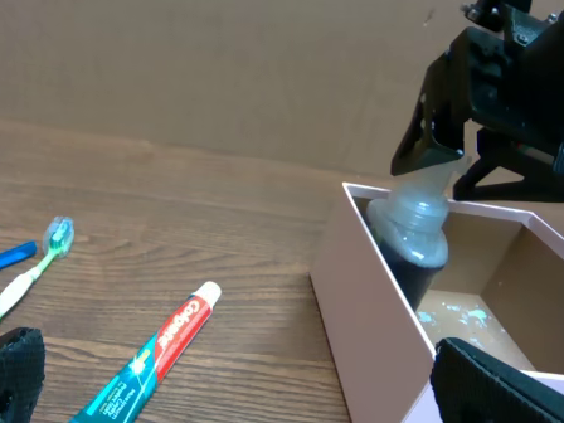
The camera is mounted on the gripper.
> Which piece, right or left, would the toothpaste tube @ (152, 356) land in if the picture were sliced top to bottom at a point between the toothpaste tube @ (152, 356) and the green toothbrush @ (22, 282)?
right
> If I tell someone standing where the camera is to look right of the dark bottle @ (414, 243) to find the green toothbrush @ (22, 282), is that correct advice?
no
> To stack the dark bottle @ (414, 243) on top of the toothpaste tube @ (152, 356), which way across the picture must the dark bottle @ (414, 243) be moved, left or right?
left
